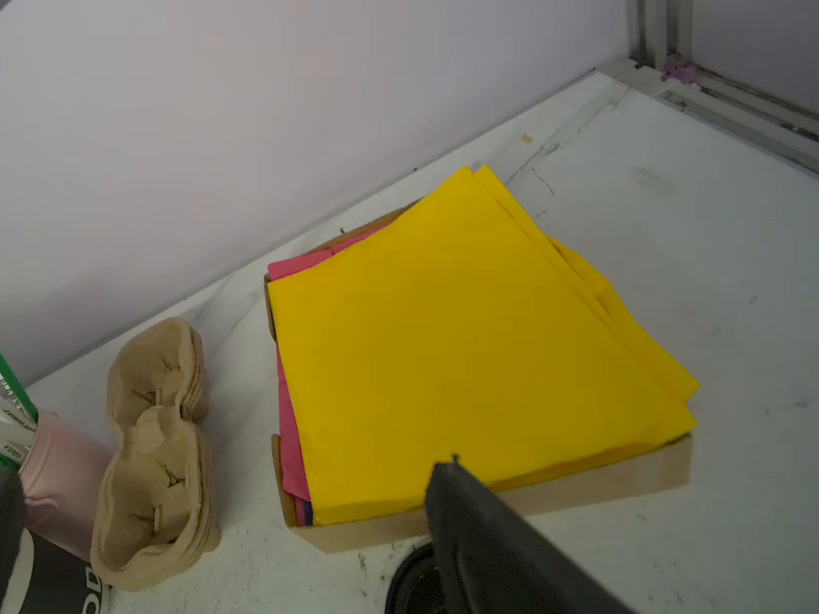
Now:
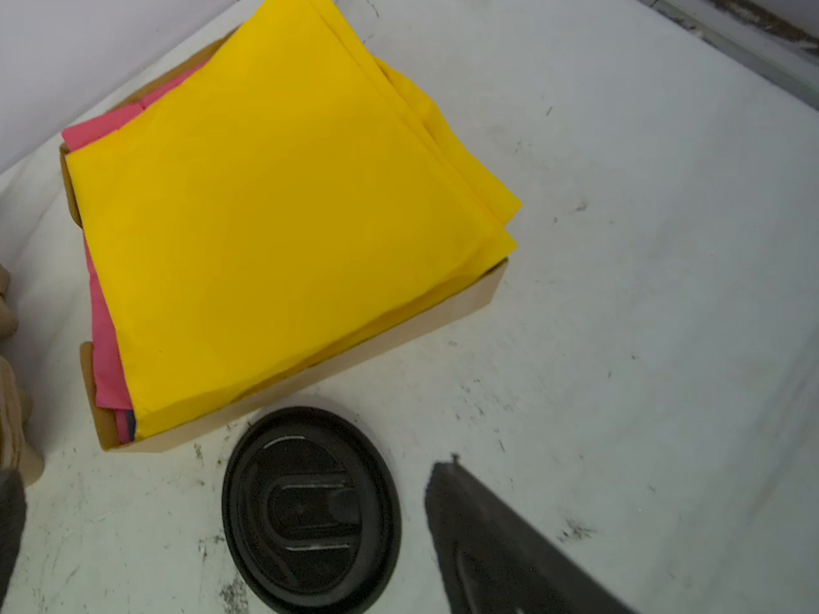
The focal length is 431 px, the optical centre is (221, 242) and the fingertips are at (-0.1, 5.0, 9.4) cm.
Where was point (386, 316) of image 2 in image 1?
[558, 466]
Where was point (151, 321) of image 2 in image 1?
[330, 427]
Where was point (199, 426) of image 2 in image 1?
[367, 534]
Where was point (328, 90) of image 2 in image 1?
[500, 259]
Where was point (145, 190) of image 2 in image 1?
[331, 319]
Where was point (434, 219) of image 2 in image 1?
[609, 385]
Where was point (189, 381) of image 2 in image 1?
[362, 487]
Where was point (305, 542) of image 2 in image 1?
out of view
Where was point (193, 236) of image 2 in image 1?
[371, 363]
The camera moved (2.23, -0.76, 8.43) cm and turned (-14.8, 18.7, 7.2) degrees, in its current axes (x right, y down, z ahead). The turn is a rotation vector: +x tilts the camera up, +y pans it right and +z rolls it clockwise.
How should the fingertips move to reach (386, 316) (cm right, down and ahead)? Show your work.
Match in image 1: (558, 466)
Lens distortion: small, but non-square pixels can throw off triangulation
Depth ≈ 19.5 cm
Right of the camera ≈ 7.5 cm
Down from the camera ≈ 3.2 cm
Offset = (right, down, depth) - fingertips = (7.5, 3.2, 19.5) - (-0.1, 5.0, 9.4) = (7.6, -1.8, 10.1) cm
If I closed now, would that point be between the fingertips? no
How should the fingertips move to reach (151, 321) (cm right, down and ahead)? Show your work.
Match in image 1: (330, 427)
Lens distortion: small
Corrected for the turn = (330, 427) rotated by (14.8, -18.7, -7.2) degrees = (198, 297)
Disparity in x = 198 - 151 = 47 px
Pixels from centre = 198 - 221 = -23 px
Depth = (focal length * move right - pixels from centre * move ahead) / disparity = (431 * 2.23 - (-23) * 8.43) / 47 = (961.13 - (-193.89)) / 47 = 1155.02 / 47 = 24.6 cm
Right of the camera ≈ -4.0 cm
Down from the camera ≈ 4.2 cm
Offset = (right, down, depth) - fingertips = (-4.0, 4.2, 24.6) - (-0.1, 5.0, 9.4) = (-3.9, -0.8, 15.2) cm
If I closed now, would that point be between the fingertips? no
